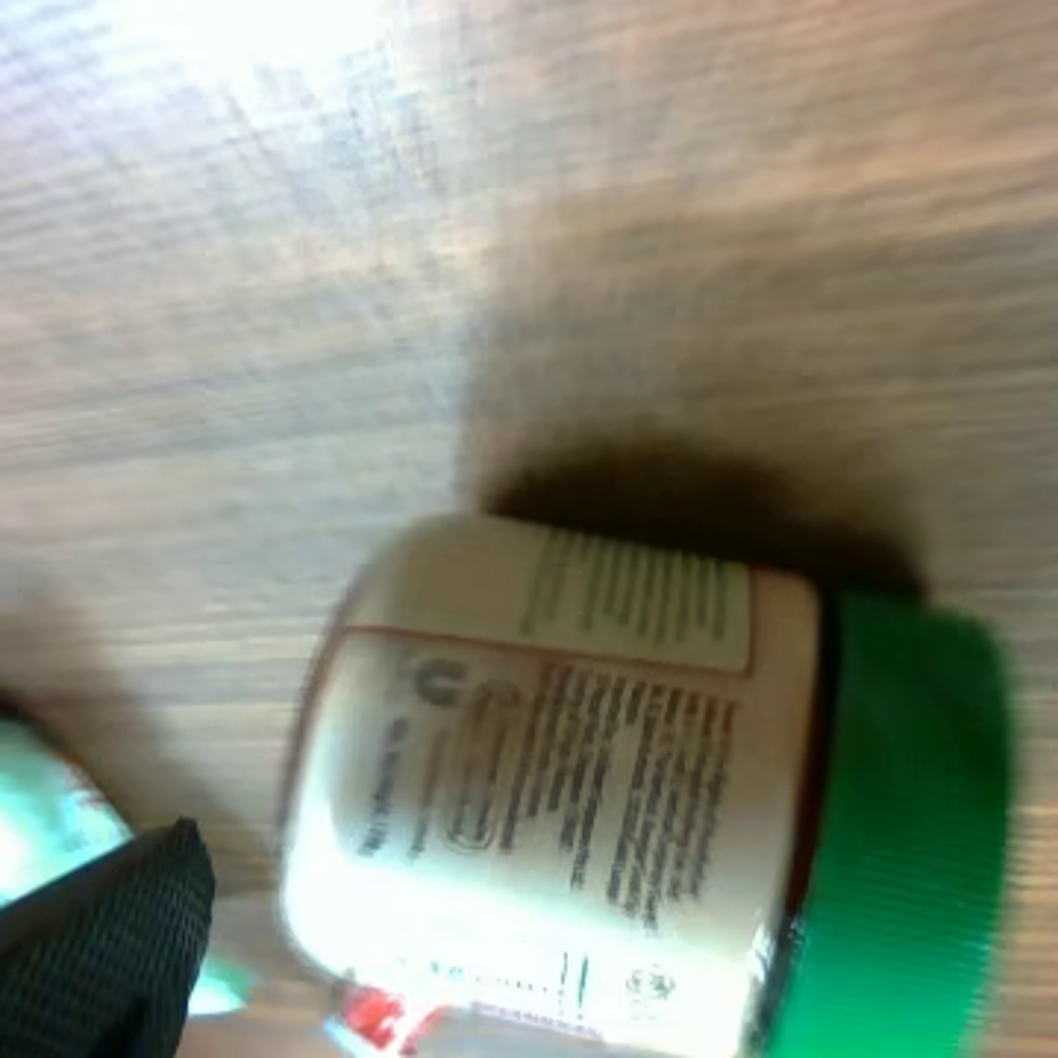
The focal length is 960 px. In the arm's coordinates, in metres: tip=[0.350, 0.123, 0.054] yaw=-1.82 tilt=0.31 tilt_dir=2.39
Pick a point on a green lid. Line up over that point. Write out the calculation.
Green lid: pixel (894, 944)
Spot straight below the gripper: (701, 671)
Error right in the picture ≈ 0.026 m
Error up in the picture ≈ -0.020 m
Picture right, in the arm's axes = (cos(yaw), sin(yaw)) = (cos(-1.82), sin(-1.82)) = (-0.247, -0.969)
Picture up, in the arm's axes = (-sin(yaw), cos(yaw)) = (0.969, -0.247)
Move = error right × picture right + error up × picture up = 0.026 × (-0.247, -0.969) + (-0.020) × (0.969, -0.247) = (-0.026, -0.020) m
Goal = tip + move = (0.350, 0.123) + (-0.026, -0.020) = (0.324, 0.103) m
Length of the move = √((-0.026)² + (-0.020)²) = 0.033 m
Lined up before the move (within 0.02 m)? 0.033 ≥ 0.02, so no
